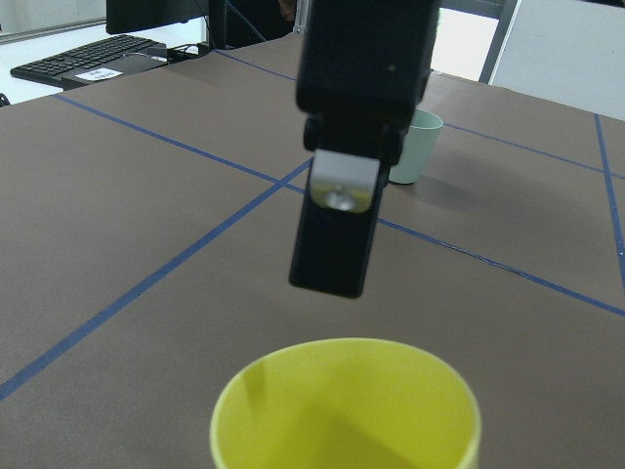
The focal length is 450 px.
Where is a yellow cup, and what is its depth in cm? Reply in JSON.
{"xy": [333, 403], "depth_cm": 16.3}
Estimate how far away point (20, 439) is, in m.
0.26
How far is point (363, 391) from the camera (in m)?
0.16
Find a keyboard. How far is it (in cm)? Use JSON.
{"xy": [46, 70], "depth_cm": 94.3}
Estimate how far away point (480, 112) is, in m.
0.93
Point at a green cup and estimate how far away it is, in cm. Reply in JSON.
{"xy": [426, 124], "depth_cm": 60.7}
